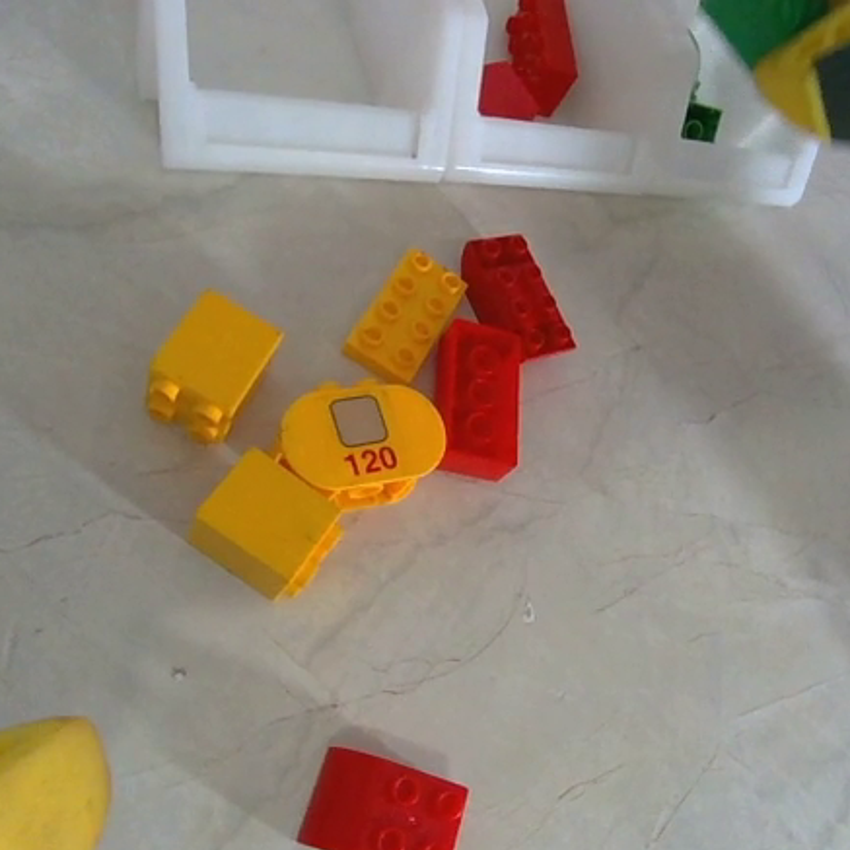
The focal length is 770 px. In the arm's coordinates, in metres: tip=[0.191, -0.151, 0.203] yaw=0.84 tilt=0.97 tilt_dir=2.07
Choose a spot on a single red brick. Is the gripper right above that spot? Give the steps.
Single red brick: pixel (384, 815)
Where the gripper would land: (235, 799)
Offset right in the picture ≈ 0.046 m
Offset up in the picture ≈ -0.005 m
Picture right, in the arm's axes = (cos(yaw), sin(yaw)) = (cos(0.84), sin(0.84)) = (0.667, 0.745)
Picture up, in the arm's axes = (-sin(yaw), cos(yaw)) = (-0.745, 0.667)
Move = offset right × picture right + offset up × picture up = 0.046 × (0.667, 0.745) + (-0.005) × (-0.745, 0.667) = (0.034, 0.031) m
Goal = tip + move = (0.191, -0.151) + (0.034, 0.031) = (0.225, -0.120) m
Distance to move = √(0.034² + 0.031²) = 0.046 m
Lined up (within 0.02 m)? 0.046 ≥ 0.02, so no
